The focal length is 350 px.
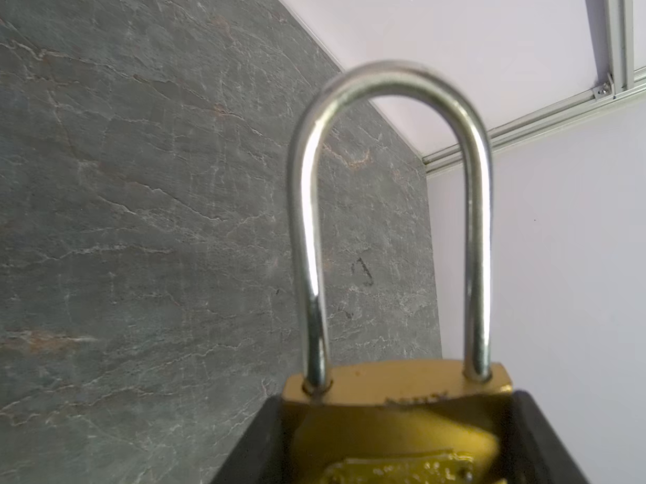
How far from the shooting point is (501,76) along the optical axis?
0.566 metres

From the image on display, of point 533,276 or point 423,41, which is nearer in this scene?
point 423,41

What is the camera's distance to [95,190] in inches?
10.19

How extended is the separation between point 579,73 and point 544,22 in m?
0.139

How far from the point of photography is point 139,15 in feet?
1.010

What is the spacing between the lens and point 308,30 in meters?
0.496

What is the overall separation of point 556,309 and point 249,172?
52.5 centimetres

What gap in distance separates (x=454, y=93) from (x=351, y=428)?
6.9cm

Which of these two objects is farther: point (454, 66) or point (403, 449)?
point (454, 66)

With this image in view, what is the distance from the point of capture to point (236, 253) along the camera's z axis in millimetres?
328

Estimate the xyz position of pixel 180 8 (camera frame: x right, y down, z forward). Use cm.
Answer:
(-12.6, -20.0, 34.0)

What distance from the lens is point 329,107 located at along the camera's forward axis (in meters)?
0.072

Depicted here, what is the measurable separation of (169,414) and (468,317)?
0.791 ft

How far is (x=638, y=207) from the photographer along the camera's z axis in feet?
1.619

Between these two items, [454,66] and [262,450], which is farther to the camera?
[454,66]

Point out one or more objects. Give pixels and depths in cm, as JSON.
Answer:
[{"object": "shackle", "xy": [392, 81], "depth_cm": 6.8}, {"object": "padlock", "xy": [392, 429], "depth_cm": 7.6}]

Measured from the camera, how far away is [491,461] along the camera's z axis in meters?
0.078

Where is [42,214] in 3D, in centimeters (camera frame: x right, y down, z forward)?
(-15.6, -1.6, 23.7)
